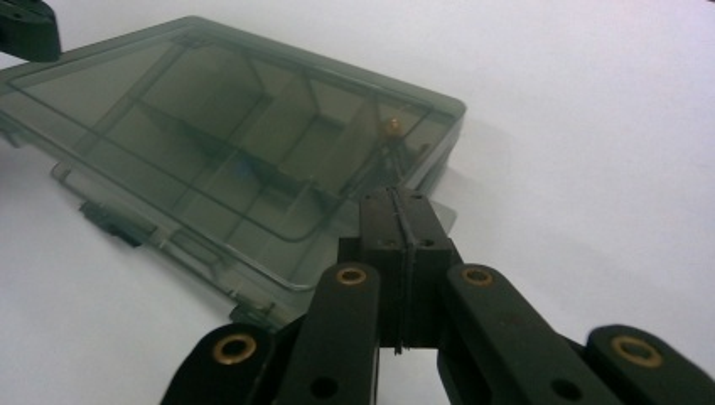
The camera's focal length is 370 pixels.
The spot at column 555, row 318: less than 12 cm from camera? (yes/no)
No.

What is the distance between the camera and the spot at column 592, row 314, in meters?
0.175 m.

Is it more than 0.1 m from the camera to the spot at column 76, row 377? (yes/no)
Yes.

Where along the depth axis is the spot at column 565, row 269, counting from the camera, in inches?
7.3 in.

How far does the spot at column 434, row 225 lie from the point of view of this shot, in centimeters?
8.9 cm.

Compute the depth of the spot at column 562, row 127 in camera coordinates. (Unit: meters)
0.222 m.

